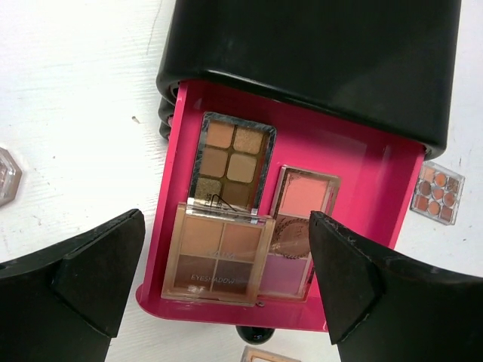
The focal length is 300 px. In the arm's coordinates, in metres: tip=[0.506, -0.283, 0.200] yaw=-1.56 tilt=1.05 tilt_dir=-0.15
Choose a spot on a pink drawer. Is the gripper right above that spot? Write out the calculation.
Pink drawer: pixel (370, 174)
Spot straight below the gripper: (208, 219)
Error right in the picture ≈ 0.124 m
Error up in the picture ≈ 0.035 m
Picture right, in the arm's axes = (cos(yaw), sin(yaw)) = (cos(-1.56), sin(-1.56)) = (0.011, -1.000)
Picture up, in the arm's axes = (-sin(yaw), cos(yaw)) = (1.000, 0.011)
Move = error right × picture right + error up × picture up = 0.124 × (0.011, -1.000) + 0.035 × (1.000, 0.011) = (0.036, -0.124) m
New position = tip + move = (0.506, -0.283) + (0.036, -0.124) = (0.542, -0.407) m
Length of the move = √(0.036² + (-0.124)²) = 0.129 m
Lined up (within 0.02 m)? 0.129 ≥ 0.02, so no
